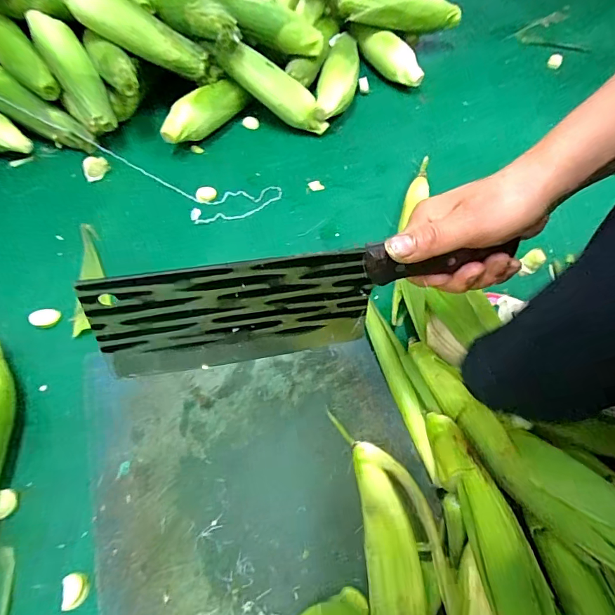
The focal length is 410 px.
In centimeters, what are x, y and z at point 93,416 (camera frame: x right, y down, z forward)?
(-23.3, 11.9, 44.5)

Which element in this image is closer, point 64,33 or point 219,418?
point 219,418

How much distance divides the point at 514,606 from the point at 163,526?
29.4 centimetres

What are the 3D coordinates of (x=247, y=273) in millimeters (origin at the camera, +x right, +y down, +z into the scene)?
(-38, -22, 262)

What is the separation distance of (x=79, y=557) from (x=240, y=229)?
40.8 centimetres

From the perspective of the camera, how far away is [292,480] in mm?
401

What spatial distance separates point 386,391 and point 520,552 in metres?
0.176

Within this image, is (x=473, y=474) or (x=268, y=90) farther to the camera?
(x=268, y=90)

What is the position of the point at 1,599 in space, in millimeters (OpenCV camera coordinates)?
(-266, 254, 357)

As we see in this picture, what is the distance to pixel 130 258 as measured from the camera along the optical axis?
0.540 m

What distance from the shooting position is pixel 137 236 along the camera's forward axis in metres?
0.561

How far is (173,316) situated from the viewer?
0.271 m

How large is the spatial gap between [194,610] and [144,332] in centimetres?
24.9

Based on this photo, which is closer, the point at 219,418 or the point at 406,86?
the point at 219,418

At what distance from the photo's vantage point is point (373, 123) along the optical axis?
685 millimetres

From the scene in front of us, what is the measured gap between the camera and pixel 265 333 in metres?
0.304

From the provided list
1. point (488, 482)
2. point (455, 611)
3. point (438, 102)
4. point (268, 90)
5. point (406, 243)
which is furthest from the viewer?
point (438, 102)

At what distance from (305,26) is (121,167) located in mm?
374

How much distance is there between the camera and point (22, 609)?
0.356 m

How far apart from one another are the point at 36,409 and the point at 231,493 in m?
0.241

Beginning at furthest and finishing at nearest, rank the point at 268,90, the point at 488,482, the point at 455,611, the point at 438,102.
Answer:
the point at 438,102 > the point at 268,90 > the point at 488,482 > the point at 455,611

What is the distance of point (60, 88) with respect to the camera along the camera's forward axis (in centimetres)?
61.8

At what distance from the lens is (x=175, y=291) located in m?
0.257
